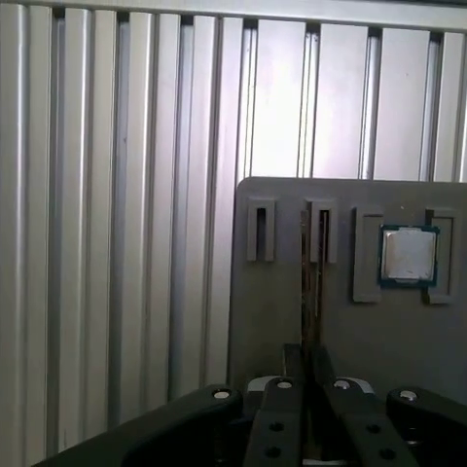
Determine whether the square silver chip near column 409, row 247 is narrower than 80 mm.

yes

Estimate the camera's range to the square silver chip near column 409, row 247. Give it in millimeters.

230

